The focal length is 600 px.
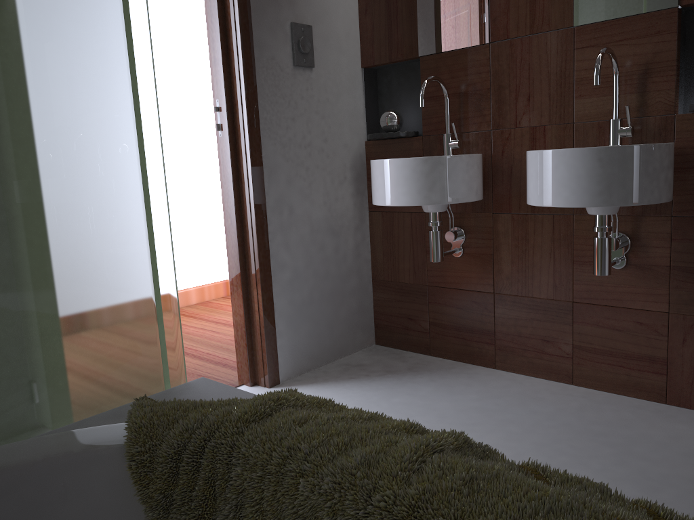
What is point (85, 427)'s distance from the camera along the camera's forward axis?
1.01 metres

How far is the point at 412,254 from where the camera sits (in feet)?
8.62

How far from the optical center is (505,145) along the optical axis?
2.26 m

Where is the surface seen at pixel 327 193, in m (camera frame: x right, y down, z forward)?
(-0.08, -0.28, 2.55)

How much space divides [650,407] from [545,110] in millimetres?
1078

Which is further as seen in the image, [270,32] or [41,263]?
[270,32]

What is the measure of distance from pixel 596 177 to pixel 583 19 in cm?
67

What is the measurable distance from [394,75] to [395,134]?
36 centimetres

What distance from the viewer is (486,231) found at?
2.36 m

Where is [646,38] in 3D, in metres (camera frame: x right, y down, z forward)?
(0.94, -0.69, 1.89)

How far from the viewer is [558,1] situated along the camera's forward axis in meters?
2.05

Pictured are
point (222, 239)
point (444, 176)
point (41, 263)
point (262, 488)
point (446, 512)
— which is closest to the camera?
point (446, 512)

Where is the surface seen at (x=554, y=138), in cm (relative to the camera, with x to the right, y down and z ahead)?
(74, -43, 213)

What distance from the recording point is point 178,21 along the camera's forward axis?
373cm

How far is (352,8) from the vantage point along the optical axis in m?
2.59

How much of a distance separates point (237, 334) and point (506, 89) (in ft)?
4.58

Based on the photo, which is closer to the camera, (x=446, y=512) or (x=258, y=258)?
(x=446, y=512)

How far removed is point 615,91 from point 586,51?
0.64ft

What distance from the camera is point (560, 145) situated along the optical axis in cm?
212

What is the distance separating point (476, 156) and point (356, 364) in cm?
103

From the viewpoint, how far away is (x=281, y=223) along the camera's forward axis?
93.2 inches

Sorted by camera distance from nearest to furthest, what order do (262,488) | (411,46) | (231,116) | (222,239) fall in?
(262,488)
(231,116)
(411,46)
(222,239)

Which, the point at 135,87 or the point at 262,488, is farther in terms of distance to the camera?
the point at 135,87
